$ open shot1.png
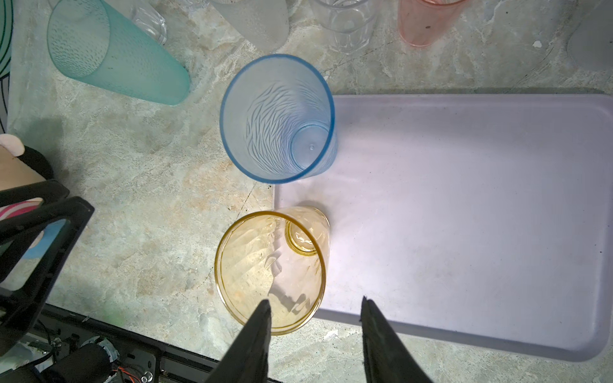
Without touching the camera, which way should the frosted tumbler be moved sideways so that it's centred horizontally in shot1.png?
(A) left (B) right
(B)
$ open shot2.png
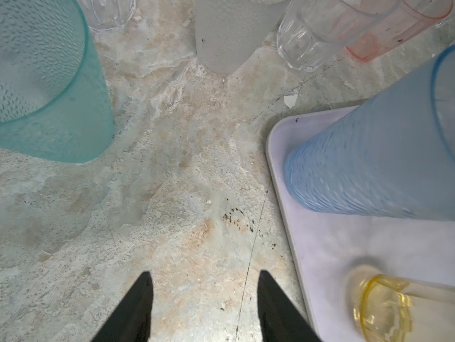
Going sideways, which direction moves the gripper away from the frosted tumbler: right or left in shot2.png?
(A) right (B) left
(B)
